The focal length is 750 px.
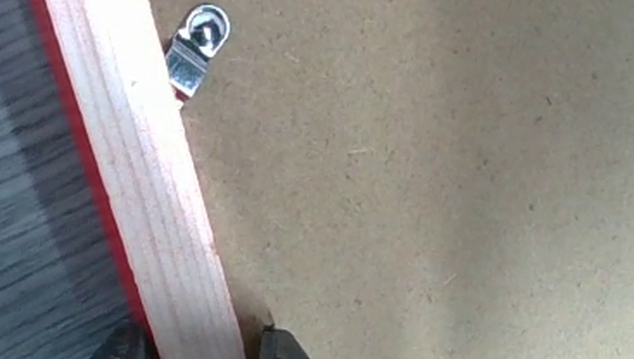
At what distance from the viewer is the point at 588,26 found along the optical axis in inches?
6.72

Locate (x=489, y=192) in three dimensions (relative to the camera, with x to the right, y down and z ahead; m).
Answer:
(0.036, 0.003, 0.167)

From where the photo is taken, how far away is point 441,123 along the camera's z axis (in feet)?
0.519

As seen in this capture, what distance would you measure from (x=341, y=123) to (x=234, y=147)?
2.2 centimetres

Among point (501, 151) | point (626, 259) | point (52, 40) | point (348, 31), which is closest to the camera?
point (52, 40)

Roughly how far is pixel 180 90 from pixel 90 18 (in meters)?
0.020

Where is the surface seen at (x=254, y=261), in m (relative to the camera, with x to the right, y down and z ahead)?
(-0.012, 0.016, 0.146)

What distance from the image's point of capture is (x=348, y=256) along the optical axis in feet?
0.507

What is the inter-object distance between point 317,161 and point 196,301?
3.6cm

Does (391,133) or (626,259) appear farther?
(626,259)

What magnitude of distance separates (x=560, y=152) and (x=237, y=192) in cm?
7.6

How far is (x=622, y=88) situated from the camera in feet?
0.585

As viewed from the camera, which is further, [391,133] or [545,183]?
[545,183]

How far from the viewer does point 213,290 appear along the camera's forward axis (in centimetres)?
13.9

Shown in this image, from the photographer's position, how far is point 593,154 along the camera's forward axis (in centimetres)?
17.8

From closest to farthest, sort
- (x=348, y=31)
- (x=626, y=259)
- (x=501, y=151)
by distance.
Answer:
(x=348, y=31) < (x=501, y=151) < (x=626, y=259)

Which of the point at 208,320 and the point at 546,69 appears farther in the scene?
the point at 546,69

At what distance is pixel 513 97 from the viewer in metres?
0.165

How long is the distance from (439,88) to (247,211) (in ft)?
0.152

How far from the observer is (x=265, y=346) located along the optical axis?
0.424 feet

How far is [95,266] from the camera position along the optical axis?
0.447 feet

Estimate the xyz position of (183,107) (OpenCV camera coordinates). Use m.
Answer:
(-0.024, -0.013, 0.135)

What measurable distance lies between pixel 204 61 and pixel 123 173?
0.025 m
